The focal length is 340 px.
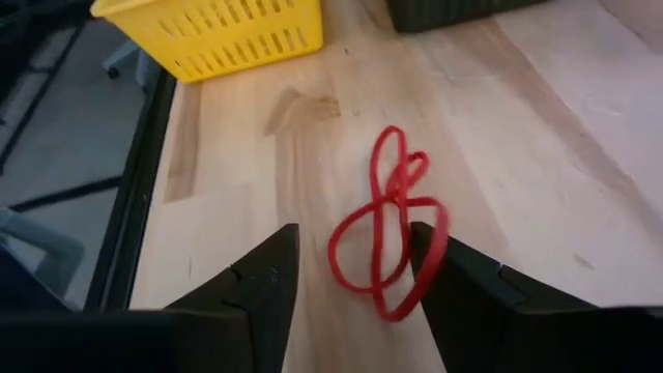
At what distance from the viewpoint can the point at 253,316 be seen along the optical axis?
2.35 inches

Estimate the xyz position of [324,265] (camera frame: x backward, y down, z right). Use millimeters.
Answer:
(-121, 29, -2)

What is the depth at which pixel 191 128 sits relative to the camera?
182 millimetres

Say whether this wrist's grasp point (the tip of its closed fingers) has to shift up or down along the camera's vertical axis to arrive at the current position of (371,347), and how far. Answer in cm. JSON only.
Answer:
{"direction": "down", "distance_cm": 3.1}

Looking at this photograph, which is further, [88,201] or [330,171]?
[88,201]

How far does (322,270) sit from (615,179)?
0.105 m

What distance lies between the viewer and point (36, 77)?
269 mm

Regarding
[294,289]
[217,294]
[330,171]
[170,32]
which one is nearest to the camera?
[217,294]

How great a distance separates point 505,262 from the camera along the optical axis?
108mm

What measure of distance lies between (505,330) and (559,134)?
9.9 cm

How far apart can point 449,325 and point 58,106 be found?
0.919ft

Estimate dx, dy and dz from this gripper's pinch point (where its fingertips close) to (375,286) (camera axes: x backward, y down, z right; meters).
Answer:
(-0.003, 0.016, 0.005)

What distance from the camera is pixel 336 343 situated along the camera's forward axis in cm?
10.6

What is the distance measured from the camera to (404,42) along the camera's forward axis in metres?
0.182

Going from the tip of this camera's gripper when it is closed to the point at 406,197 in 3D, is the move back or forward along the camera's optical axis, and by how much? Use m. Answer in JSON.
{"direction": "forward", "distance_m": 0.019}

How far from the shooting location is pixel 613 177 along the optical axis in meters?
0.115

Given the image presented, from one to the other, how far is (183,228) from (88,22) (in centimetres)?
28.5

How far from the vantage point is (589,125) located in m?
0.128

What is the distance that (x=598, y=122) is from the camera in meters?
0.128

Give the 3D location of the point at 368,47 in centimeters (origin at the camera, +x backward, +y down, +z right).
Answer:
(-18.7, -7.6, 2.1)

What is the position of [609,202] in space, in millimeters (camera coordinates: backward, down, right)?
(-110, 6, 92)

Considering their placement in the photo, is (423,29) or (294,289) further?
(423,29)

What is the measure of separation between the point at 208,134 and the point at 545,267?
0.158 m

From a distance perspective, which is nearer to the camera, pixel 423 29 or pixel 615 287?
pixel 615 287

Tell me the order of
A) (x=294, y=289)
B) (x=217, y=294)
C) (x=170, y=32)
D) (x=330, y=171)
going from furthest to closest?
(x=170, y=32) > (x=330, y=171) > (x=294, y=289) > (x=217, y=294)

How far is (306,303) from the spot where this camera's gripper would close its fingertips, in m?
0.029

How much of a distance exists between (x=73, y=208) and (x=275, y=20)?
0.139 meters
